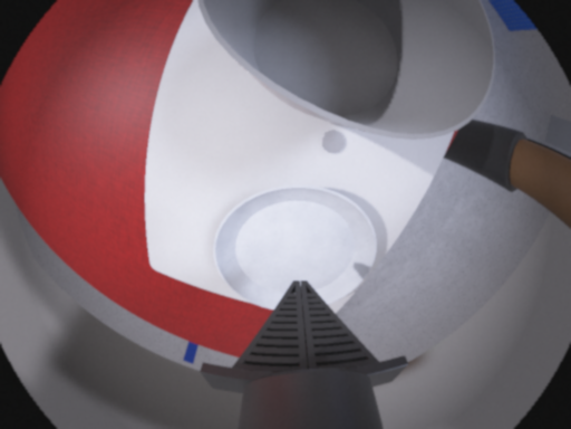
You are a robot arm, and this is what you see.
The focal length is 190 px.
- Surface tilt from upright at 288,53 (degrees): 90
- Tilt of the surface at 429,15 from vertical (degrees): 2
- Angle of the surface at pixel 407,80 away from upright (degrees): 4
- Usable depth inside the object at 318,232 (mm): 14
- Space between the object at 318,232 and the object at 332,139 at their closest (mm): 30
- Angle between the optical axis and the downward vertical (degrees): 28
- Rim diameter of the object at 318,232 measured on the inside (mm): 157
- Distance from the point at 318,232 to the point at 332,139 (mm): 86
